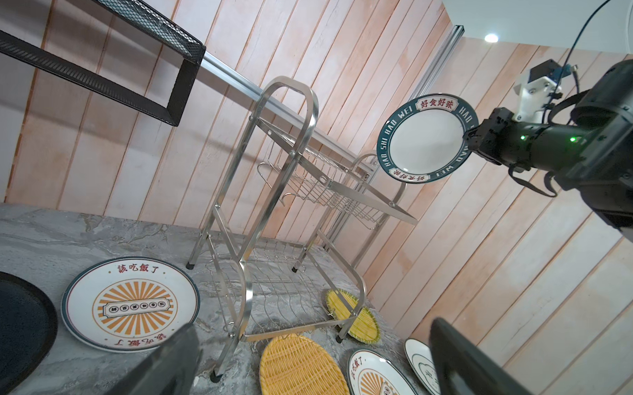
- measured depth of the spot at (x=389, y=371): 55 cm
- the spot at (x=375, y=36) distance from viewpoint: 73 cm
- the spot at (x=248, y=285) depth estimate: 33 cm
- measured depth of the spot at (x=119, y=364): 30 cm
